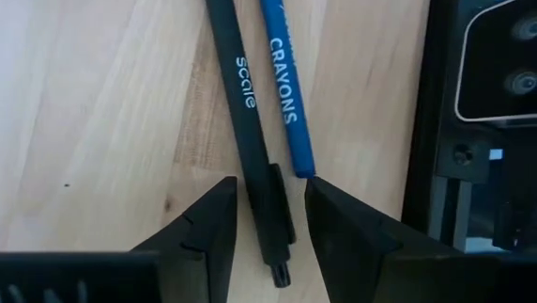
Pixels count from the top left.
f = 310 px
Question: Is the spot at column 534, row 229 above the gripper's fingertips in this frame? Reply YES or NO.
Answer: NO.

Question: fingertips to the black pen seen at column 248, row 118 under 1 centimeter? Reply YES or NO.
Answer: NO.

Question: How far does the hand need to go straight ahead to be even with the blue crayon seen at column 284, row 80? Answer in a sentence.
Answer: Only counting the approach direction, the blue crayon seen at column 284, row 80 is forward of the fingertip plane by 15 millimeters.

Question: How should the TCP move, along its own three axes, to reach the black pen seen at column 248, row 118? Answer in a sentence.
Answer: Using the gripper's own axes, the move from the fingertips to the black pen seen at column 248, row 118 is 8 millimeters to the left, 26 millimeters up and 6 millimeters forward.

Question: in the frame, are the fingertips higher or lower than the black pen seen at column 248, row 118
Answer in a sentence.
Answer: The fingertips are lower in the frame.

